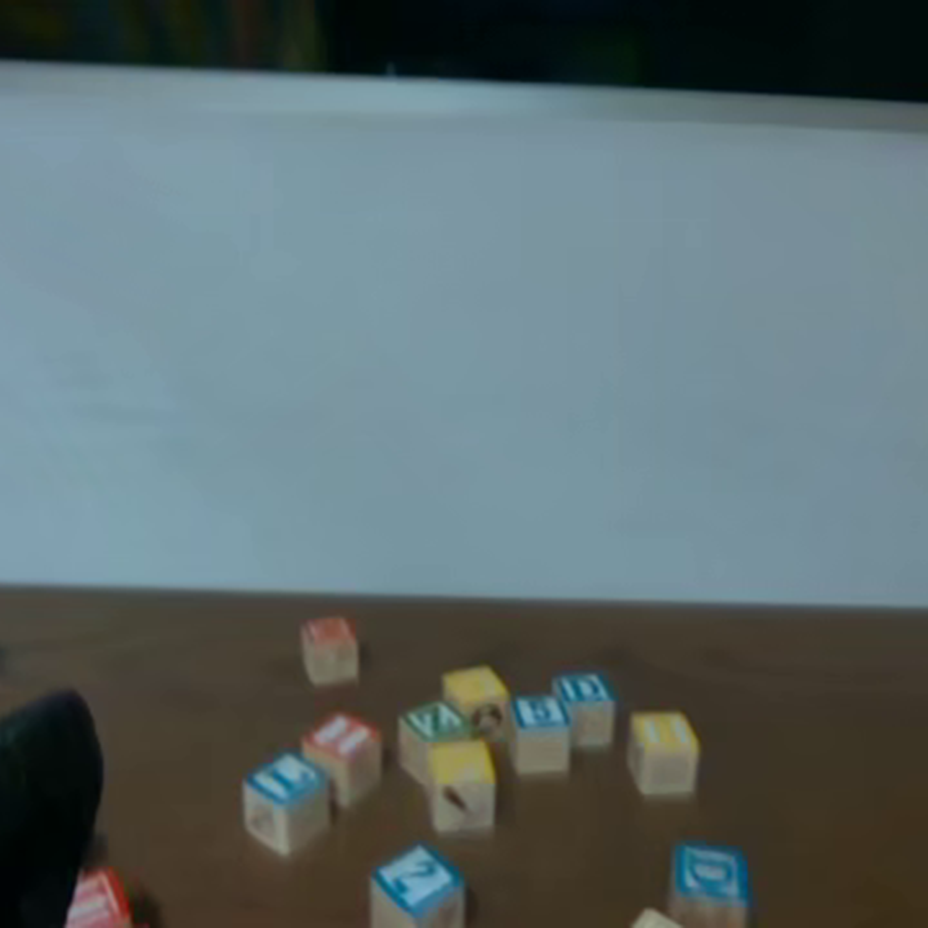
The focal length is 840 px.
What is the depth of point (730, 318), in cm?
60.3
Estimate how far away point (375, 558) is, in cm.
64.9
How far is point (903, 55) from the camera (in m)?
0.570
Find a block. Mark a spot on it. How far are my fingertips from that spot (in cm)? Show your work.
Where the fingertips would meet: pixel (510, 768), depth ≈ 9.5 cm
Block: pixel (413, 880), depth ≈ 35.4 cm
Ahead = object depth - fingertip depth = 35.4 - 9.5 = 25.9 cm
Right of the fingertips ≈ -4.2 cm
Down from the fingertips ≈ 14.3 cm
Distance = √(ahead² + right² + down²) = √(25.9² + (-4.2)² + 14.3²) = 29.9 cm
